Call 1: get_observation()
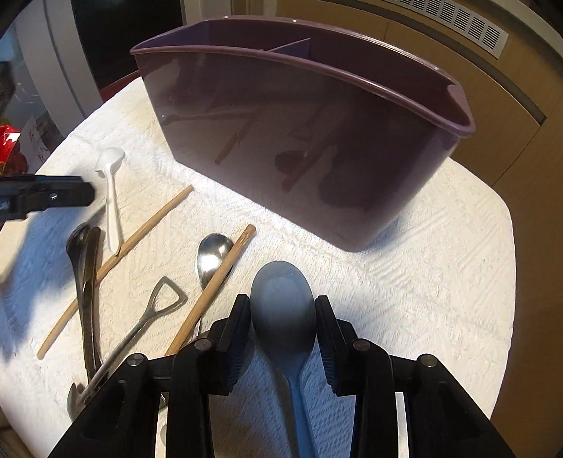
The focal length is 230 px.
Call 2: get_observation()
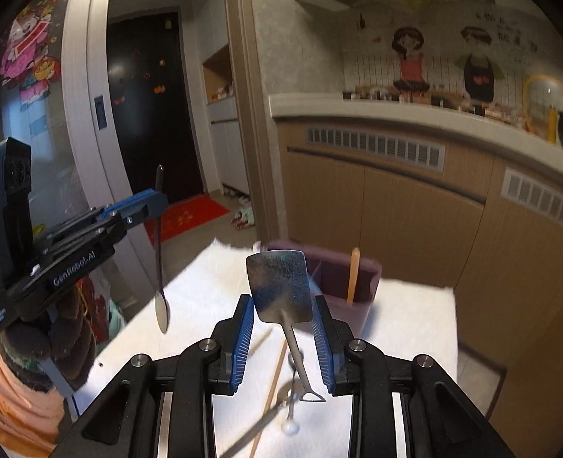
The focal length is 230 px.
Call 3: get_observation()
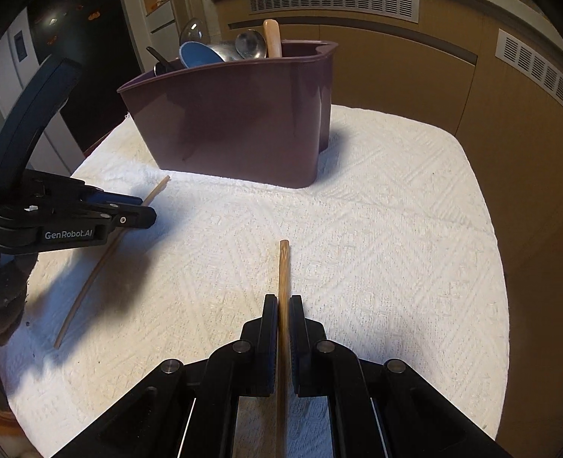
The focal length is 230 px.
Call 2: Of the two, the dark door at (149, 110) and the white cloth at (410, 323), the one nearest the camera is the white cloth.
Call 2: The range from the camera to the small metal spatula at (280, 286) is 12.1 centimetres.
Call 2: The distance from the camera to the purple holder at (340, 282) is 35.0 centimetres.
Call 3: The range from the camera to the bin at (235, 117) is 14.5 centimetres.
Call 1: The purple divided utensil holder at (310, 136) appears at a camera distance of 8.8 centimetres.
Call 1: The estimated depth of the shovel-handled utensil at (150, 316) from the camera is 11.8 centimetres.
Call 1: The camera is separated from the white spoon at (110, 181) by 16.7 centimetres.
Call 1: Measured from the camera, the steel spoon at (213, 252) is 13.6 centimetres away.
